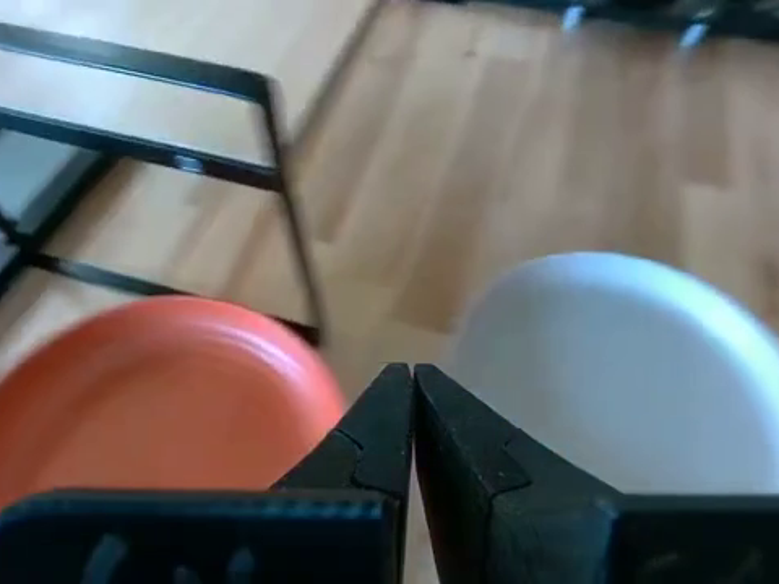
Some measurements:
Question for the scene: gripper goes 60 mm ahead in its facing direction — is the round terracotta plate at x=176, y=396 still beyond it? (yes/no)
yes
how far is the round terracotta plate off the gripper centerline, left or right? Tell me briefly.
Just about 117 mm left.
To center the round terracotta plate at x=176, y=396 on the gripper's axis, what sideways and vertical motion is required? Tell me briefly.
Move 117 mm left and 95 mm down.
